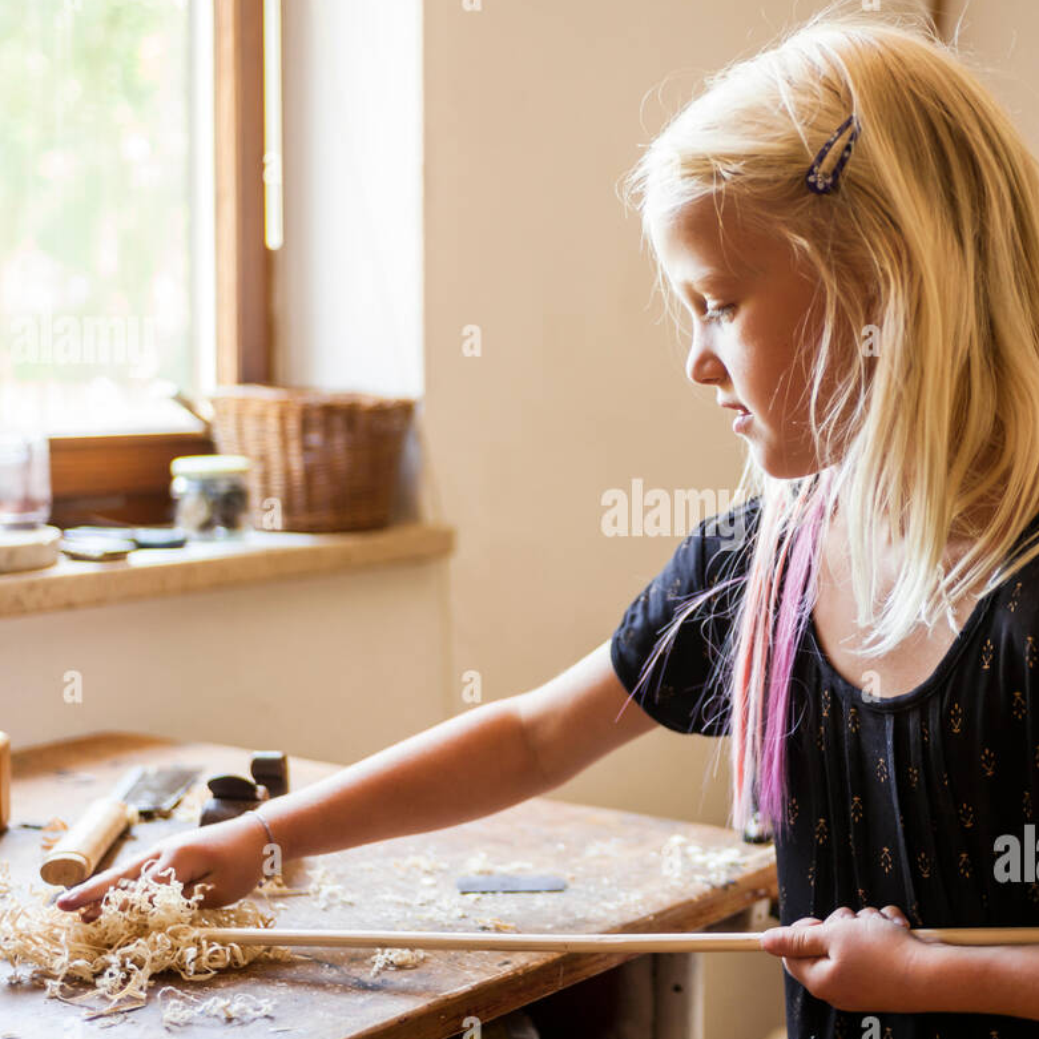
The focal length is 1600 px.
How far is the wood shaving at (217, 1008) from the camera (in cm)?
99.5
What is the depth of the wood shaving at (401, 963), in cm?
108.4
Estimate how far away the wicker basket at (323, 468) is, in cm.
199.0
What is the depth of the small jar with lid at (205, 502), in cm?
191.6
